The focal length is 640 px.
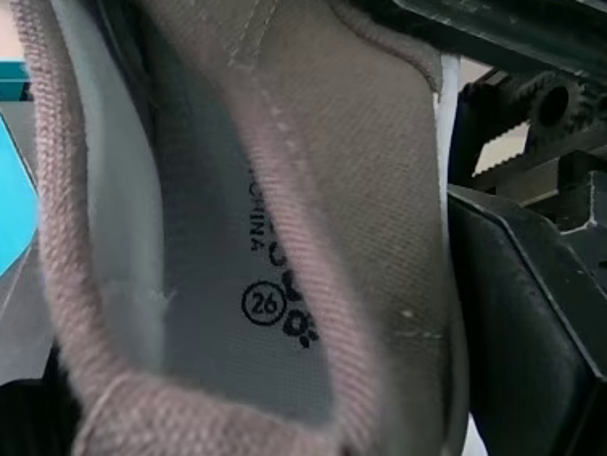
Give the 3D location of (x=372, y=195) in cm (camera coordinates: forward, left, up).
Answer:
(7.7, -0.8, 0.4)

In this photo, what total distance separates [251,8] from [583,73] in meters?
0.047

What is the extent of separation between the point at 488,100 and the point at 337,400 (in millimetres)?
89

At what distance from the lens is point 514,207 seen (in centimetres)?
9.1

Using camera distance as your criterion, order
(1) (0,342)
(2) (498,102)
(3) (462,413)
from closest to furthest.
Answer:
(1) (0,342) → (3) (462,413) → (2) (498,102)

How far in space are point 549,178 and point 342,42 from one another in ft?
0.164

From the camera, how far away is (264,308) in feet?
0.292

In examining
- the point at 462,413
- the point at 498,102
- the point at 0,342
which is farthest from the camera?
the point at 498,102

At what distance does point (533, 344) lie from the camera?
2.87 inches

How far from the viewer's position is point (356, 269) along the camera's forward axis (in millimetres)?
73

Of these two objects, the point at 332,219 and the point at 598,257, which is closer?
the point at 332,219

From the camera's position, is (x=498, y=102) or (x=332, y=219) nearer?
(x=332, y=219)

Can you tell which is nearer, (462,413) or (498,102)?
(462,413)

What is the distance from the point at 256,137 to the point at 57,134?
2.2cm

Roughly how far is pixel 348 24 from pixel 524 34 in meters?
0.023

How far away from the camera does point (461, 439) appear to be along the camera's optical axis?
84 mm

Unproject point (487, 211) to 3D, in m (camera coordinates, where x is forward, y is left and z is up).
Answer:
(0.088, -0.024, 0.002)

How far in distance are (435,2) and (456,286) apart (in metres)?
0.037

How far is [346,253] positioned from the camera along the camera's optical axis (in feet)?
0.239

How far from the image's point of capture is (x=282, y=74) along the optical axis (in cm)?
7.5

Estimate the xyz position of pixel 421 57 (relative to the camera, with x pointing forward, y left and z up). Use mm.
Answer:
(85, -15, 23)

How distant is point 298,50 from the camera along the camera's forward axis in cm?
7.7

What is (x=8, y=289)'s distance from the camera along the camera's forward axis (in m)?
0.068
